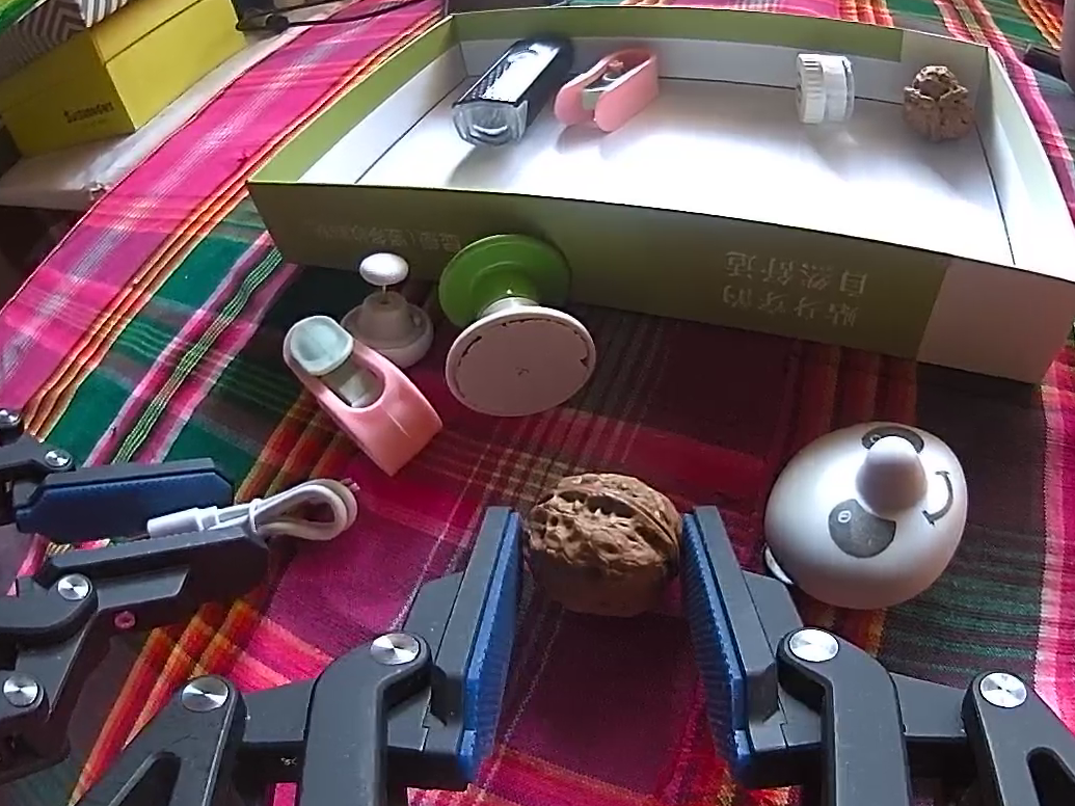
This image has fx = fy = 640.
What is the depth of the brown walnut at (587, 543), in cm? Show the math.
Real size ≈ 2.7 cm
Edge pixels: (527, 539), (678, 549)
Size in the image = √((678 - 527)² + (549 - 539)²) = 151 px
Depth = focal length · real size / size in the image = 640 · 2.7 / 151 = 11.4 cm
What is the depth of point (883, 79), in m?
0.221
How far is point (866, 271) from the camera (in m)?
0.131
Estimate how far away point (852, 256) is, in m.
0.130
